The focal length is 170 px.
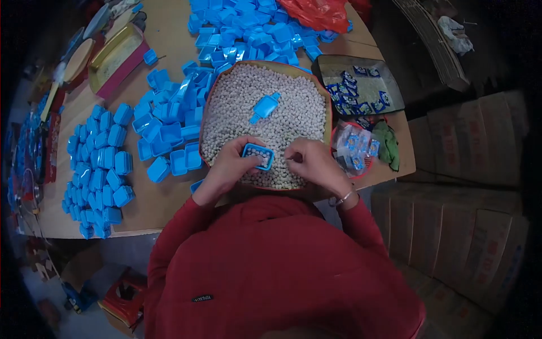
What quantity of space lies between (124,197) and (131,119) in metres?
0.226

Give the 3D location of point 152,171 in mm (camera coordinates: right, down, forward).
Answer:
(-277, -11, 341)

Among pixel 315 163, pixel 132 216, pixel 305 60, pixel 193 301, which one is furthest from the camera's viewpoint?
pixel 305 60

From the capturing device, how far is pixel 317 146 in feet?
1.009

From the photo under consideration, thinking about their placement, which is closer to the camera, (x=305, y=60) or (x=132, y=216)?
(x=132, y=216)

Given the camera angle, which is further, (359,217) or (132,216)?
(132,216)

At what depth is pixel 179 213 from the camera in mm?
284

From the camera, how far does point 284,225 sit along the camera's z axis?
10.66 inches

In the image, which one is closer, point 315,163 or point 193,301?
point 193,301

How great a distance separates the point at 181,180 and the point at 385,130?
0.590m

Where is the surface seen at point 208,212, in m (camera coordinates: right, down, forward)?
(-0.115, 0.067, 0.300)

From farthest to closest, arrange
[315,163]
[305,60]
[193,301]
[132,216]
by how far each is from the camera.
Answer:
[305,60] > [132,216] > [315,163] > [193,301]

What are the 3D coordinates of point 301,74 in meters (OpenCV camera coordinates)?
(0.081, -0.266, 0.392)

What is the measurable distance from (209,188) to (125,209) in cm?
34.4

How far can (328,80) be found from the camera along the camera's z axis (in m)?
0.433

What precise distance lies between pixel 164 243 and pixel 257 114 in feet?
1.137

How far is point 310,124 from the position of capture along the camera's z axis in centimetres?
40.3

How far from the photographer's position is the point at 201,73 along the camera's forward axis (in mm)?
352

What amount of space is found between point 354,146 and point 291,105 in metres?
0.192

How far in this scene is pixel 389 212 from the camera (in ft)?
3.401

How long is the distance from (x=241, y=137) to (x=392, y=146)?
1.436 ft

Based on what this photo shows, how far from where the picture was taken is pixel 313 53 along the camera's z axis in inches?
16.37

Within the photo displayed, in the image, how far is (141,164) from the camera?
1.248ft
